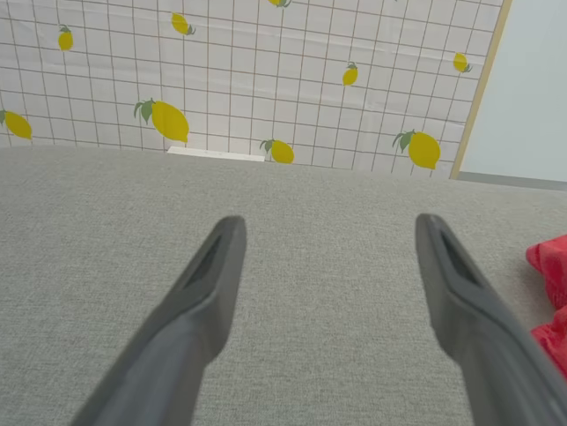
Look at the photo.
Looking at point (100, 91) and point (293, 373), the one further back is point (100, 91).
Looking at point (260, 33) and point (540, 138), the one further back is point (540, 138).
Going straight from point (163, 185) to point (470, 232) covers 29.1 centimetres.
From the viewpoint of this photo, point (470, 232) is 38.6 centimetres away.
